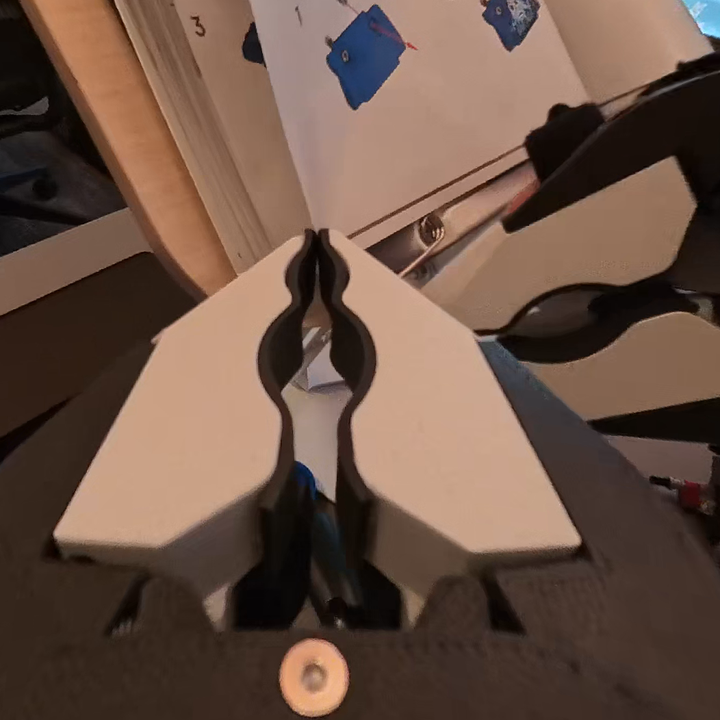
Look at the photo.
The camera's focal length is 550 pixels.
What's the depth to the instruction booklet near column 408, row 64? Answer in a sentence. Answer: In this image, the depth of the instruction booklet near column 408, row 64 is roughly 17.9 centimetres.
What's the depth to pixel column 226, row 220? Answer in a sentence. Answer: In this image, the depth of pixel column 226, row 220 is roughly 14.8 centimetres.
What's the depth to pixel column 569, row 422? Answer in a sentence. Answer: In this image, the depth of pixel column 569, row 422 is roughly 8.4 centimetres.
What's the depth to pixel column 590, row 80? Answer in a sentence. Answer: In this image, the depth of pixel column 590, row 80 is roughly 23.9 centimetres.
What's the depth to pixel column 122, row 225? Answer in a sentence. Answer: In this image, the depth of pixel column 122, row 225 is roughly 44.1 centimetres.
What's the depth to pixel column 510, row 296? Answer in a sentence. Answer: In this image, the depth of pixel column 510, row 296 is roughly 14.5 centimetres.
